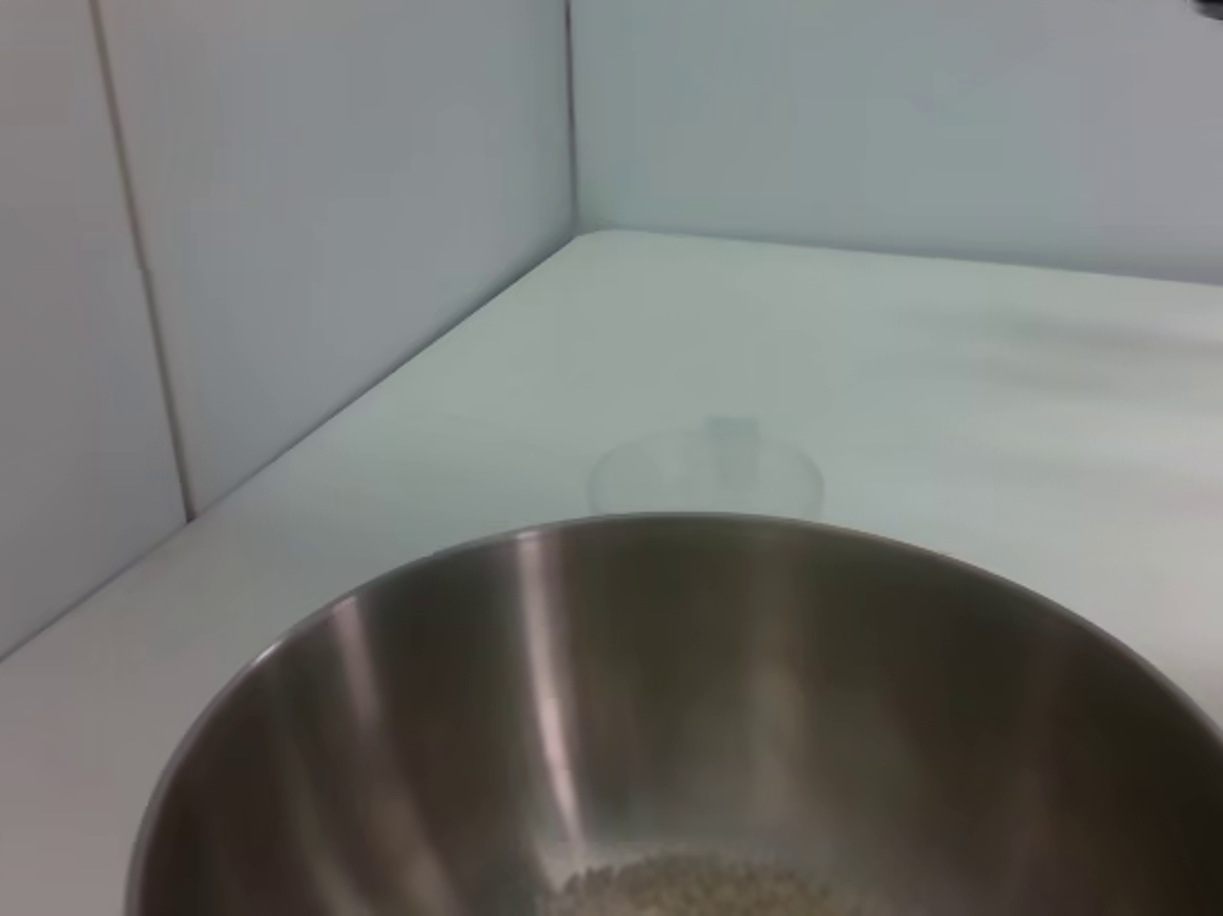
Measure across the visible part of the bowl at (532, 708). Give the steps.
Physical size ~ 21.7 cm
Edge pixels: (205, 716), (1201, 716)
Size in the image = 1201 - 205 = 996 px
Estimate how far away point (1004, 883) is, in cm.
33.7
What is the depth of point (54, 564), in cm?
50.8
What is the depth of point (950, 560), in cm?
35.2
